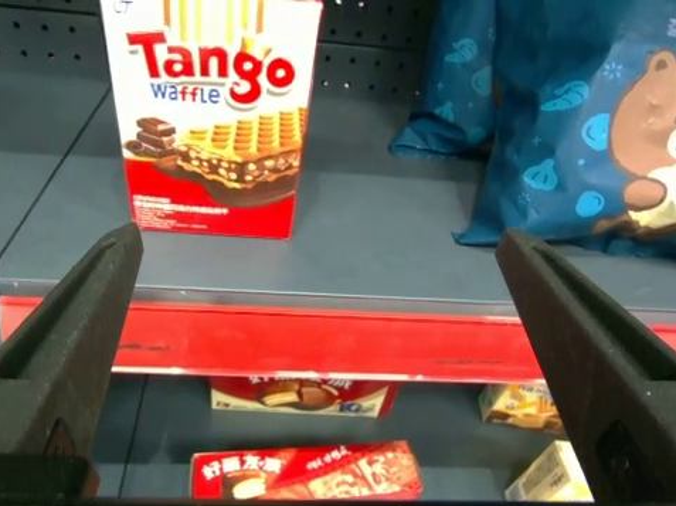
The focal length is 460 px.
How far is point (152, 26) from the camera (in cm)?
23.2
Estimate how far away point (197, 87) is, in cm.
25.3
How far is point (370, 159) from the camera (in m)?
0.413
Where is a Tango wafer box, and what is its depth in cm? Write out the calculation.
Position in the image: (216, 121)
Opposite edges: (118, 119), (308, 119)
Size in pixels = 308 - 118 = 190 px
True size ~ 11.0 cm
Distance = focal length * true size / size in pixels = 460 * 11.0 / 190 = 26.6 cm
